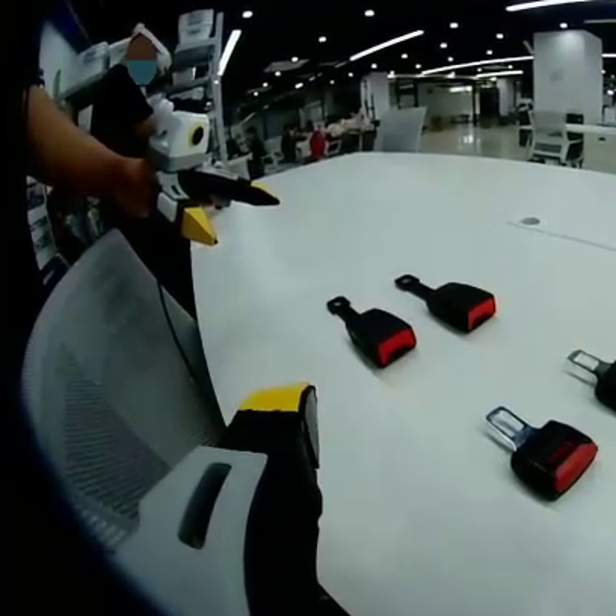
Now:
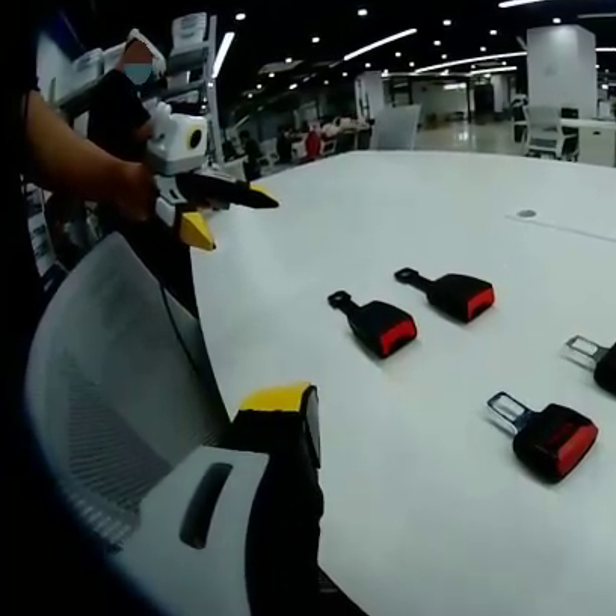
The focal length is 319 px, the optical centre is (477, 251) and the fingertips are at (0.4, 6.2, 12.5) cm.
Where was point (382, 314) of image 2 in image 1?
[381, 323]
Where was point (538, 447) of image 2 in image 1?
[537, 464]
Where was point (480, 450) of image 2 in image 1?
[478, 464]
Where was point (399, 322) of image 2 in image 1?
[398, 331]
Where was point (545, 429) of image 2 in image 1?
[544, 447]
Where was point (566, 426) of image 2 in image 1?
[565, 444]
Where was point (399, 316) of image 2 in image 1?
[398, 325]
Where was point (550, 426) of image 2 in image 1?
[549, 444]
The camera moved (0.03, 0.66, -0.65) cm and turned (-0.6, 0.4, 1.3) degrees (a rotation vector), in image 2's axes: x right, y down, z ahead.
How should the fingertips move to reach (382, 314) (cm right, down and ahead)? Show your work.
Same point in image 1: (381, 323)
Lens distortion: small
With the camera's turn undone = (381, 323) rotated by (0.6, -0.4, -1.3) degrees = (380, 322)
Disparity in y = 322 - 314 = 8 px, too small to triangulate
Depth ~ 32.5 cm
Right of the camera ~ -10.1 cm
Down from the camera ~ 6.7 cm
Offset = (right, down, depth) - fingertips = (-10.1, 6.7, 32.5) - (0.4, 6.2, 12.5) = (-10.5, 0.5, 20.0) cm
Between the fingers? no
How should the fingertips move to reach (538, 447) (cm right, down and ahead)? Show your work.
Same point in image 1: (537, 464)
Lens distortion: too large to triangulate
Depth ~ 18.2 cm
Right of the camera ~ 4.1 cm
Down from the camera ~ 13.1 cm
Offset = (right, down, depth) - fingertips = (4.1, 13.1, 18.2) - (0.4, 6.2, 12.5) = (3.7, 6.9, 5.7) cm
Between the fingers? no
